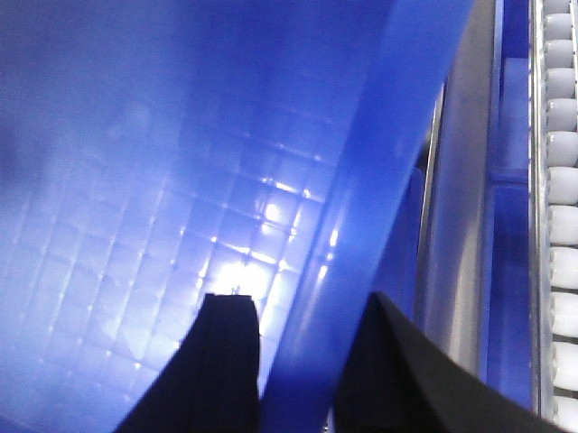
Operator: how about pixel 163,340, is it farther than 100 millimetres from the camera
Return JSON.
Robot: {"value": true}
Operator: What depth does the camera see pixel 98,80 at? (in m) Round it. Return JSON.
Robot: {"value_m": 0.28}
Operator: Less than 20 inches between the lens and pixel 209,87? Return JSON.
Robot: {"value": true}
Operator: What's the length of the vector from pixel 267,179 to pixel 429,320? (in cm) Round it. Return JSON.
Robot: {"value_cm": 14}
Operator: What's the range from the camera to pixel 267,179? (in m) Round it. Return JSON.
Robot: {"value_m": 0.27}
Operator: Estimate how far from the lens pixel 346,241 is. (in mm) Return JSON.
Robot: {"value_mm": 84}
